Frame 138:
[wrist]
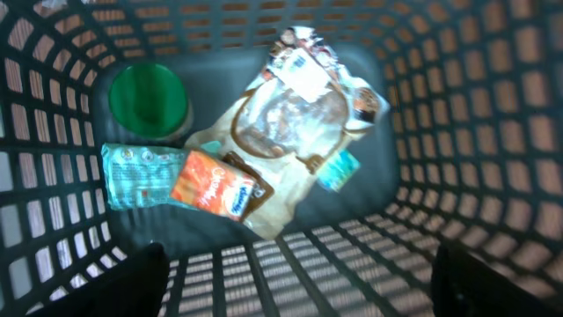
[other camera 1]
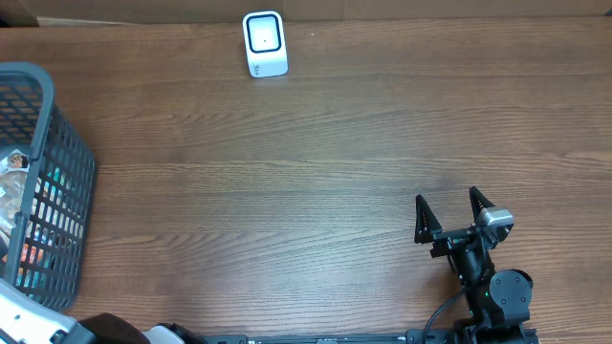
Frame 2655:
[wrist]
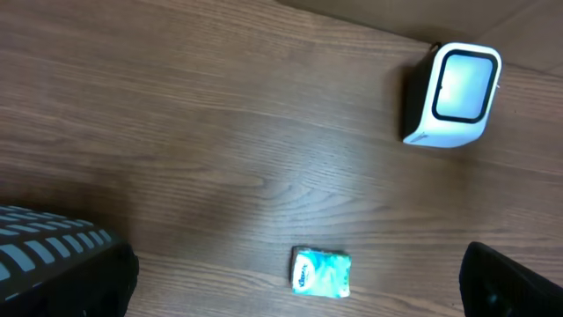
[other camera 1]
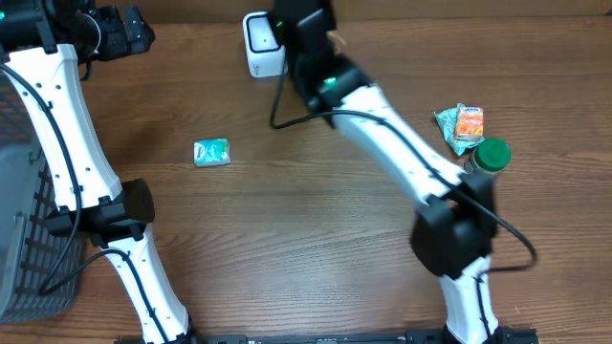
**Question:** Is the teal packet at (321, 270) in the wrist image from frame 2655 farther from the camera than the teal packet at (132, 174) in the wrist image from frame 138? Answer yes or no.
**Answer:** Yes.

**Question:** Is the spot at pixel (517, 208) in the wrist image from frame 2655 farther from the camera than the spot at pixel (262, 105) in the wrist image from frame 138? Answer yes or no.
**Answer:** Yes.

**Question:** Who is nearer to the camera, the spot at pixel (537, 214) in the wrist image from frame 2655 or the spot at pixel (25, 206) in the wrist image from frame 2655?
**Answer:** The spot at pixel (25, 206) in the wrist image from frame 2655.

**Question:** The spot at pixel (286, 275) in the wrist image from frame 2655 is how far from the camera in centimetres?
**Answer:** 38.3 cm.

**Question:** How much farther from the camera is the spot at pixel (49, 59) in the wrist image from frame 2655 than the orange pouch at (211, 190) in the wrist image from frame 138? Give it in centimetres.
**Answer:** 9.9 cm.

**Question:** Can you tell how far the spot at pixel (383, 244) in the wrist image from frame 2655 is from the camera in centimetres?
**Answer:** 40.0 cm.

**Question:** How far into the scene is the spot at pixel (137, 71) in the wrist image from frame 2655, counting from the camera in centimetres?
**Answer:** 38.7 cm.

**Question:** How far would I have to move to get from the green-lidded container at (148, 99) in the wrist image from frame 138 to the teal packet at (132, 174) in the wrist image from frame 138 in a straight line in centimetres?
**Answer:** 9.0 cm.

